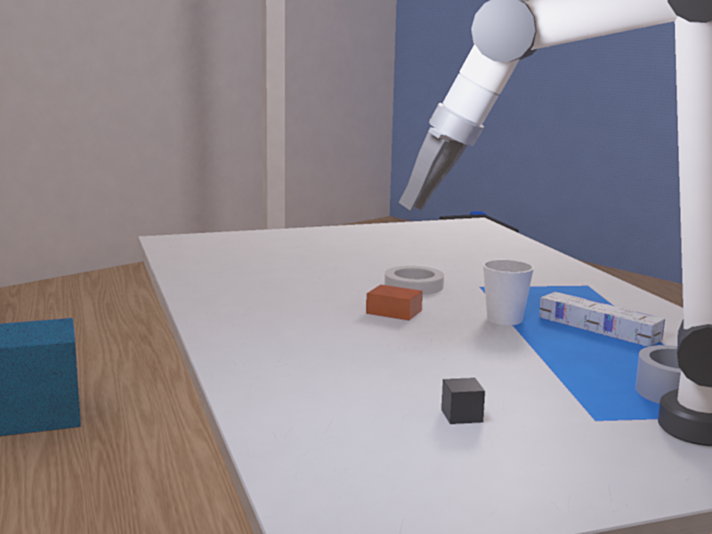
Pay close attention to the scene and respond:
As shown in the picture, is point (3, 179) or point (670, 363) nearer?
point (670, 363)

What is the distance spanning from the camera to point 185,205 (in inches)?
187.29

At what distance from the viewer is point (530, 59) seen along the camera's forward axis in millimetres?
4875

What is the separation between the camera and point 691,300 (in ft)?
3.326

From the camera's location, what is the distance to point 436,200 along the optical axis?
5.558 m

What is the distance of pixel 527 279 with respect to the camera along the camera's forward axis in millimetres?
1408

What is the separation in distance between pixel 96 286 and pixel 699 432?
3.572 metres

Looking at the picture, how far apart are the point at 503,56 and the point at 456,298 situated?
2.043ft

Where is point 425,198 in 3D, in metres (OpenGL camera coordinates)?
(0.089, 0.087, -1.127)

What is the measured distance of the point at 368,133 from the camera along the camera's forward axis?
5.595 metres

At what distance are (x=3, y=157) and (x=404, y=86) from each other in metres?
2.562

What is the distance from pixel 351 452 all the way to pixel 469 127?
0.407m

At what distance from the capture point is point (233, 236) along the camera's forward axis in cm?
198.4

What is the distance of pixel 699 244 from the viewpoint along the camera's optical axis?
0.990 metres

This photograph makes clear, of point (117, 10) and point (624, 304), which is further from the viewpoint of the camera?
point (117, 10)

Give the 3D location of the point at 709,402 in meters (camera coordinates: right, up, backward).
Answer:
(0.413, -0.158, -1.028)

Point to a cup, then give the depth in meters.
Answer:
(506,290), 1.406 meters

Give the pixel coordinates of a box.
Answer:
(602, 319)

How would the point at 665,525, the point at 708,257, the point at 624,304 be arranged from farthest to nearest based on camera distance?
the point at 624,304
the point at 708,257
the point at 665,525
